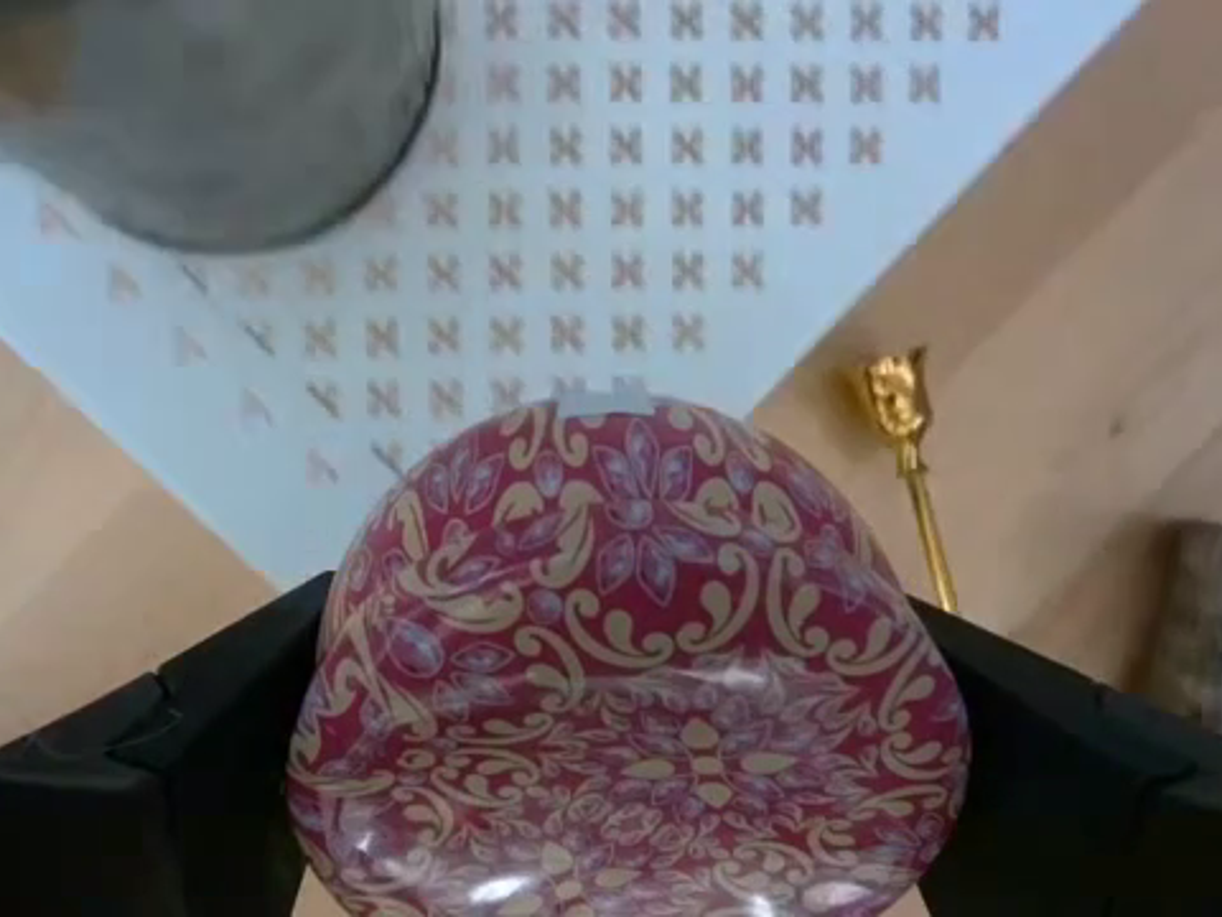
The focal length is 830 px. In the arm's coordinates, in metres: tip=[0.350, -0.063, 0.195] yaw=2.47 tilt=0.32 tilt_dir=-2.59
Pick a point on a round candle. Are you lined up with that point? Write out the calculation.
Round candle: pixel (625, 668)
Where the gripper would land: (593, 610)
Offset right in the picture ~ -0.005 m (as if seen from straight overhead; perspective puts the point's pixel right of the landing spot)
Offset up in the picture ~ 0.003 m
Picture right, in the arm's axes = (cos(yaw), sin(yaw)) = (cos(2.47), sin(2.47)) = (-0.783, 0.622)
Picture up, in the arm's axes = (-sin(yaw), cos(yaw)) = (-0.622, -0.783)
Move = offset right * picture right + offset up * picture up = -0.005 * (-0.783, 0.622) + 0.003 * (-0.622, -0.783) = (0.002, -0.005) m
Target = tip + move = (0.350, -0.063) + (0.002, -0.005) = (0.352, -0.068) m
Distance to move = sqrt(0.002**2 + (-0.005)**2) = 0.005 m
Lined up (within 0.02 m)? 0.005 < 0.02, so yes
